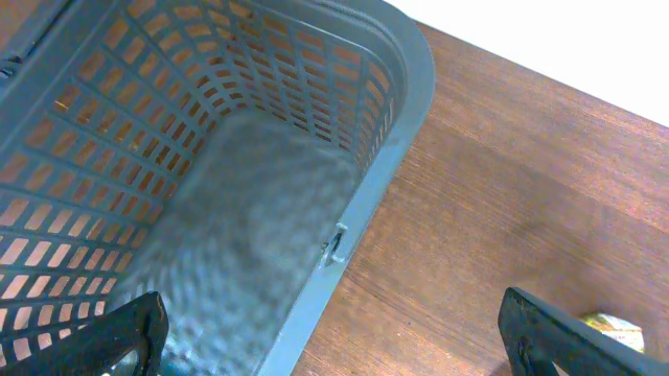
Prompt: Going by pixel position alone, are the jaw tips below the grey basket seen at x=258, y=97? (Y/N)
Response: Y

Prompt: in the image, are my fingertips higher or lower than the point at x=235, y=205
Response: lower

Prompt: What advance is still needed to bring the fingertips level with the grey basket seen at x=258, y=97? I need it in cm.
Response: 40.3 cm

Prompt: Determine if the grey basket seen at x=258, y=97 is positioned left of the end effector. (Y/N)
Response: Y

